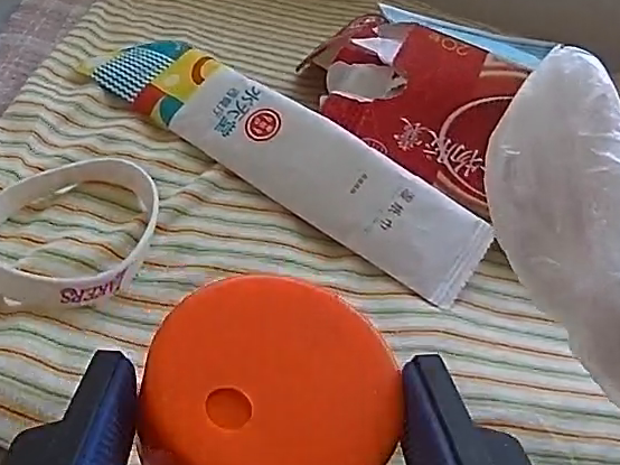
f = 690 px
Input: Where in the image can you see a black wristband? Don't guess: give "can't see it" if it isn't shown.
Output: can't see it
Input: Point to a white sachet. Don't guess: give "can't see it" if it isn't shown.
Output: (316, 161)
